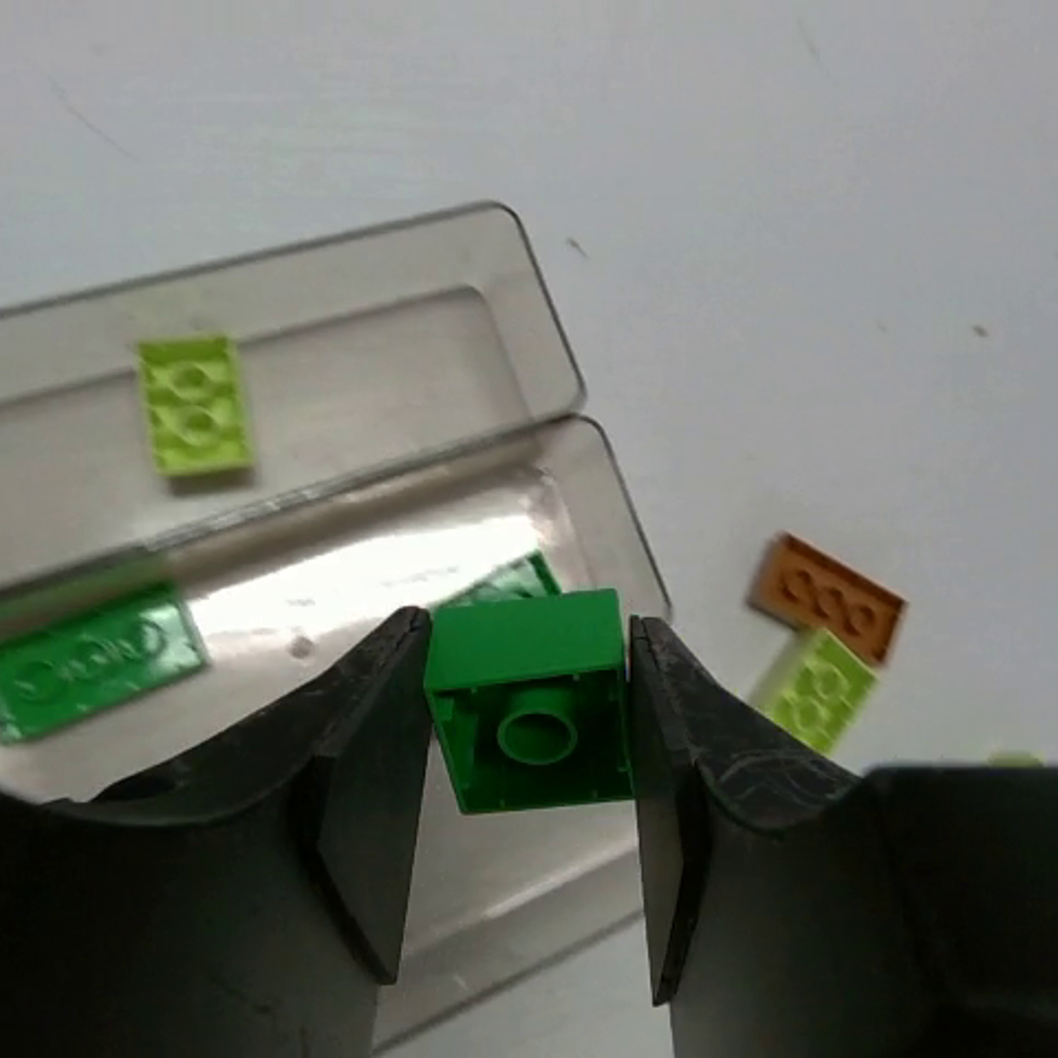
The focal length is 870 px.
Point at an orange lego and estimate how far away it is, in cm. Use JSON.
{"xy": [807, 589], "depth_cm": 36.1}
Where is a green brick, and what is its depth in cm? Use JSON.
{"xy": [73, 671], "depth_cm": 27.7}
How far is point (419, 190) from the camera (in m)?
0.352
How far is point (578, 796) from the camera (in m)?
0.153
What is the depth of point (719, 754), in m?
0.085
